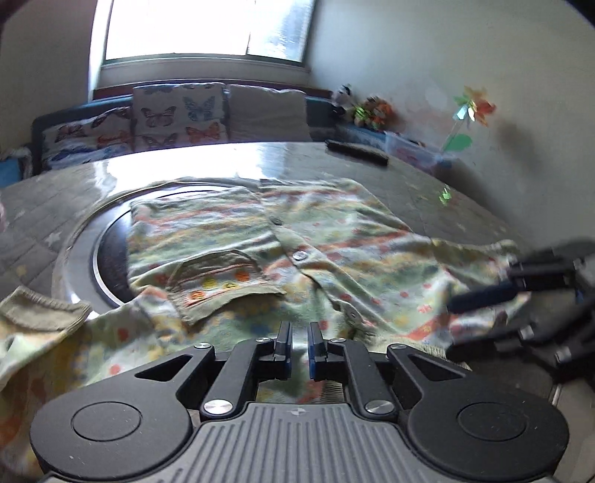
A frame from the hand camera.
How far is the worktop seen at (436,191) from where the picture was taken?
1.8 feet
How far from the camera would you say the patterned cardigan seen at (327,237) is?
1.0 feet
Measure the patterned cardigan seen at (327,237) to the worktop seen at (436,191), straight line.
1.3 feet
What's the camera depth reading for pixel (343,266)?
0.8 feet
